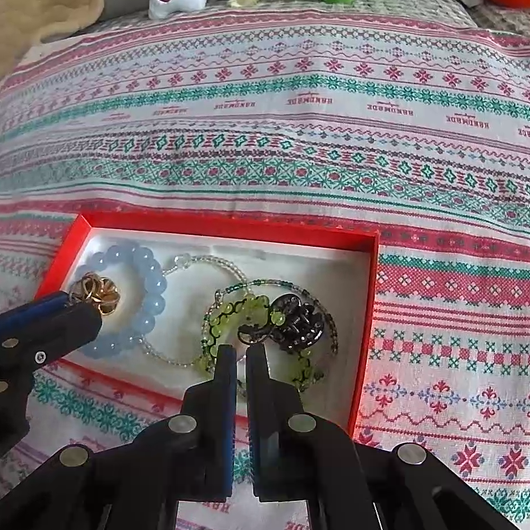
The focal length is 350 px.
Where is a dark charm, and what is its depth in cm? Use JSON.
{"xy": [296, 326], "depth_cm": 14.4}
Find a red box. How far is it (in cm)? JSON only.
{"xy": [207, 225], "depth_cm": 18.5}
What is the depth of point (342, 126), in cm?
26.5
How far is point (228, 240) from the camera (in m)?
0.19
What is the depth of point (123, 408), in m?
0.19
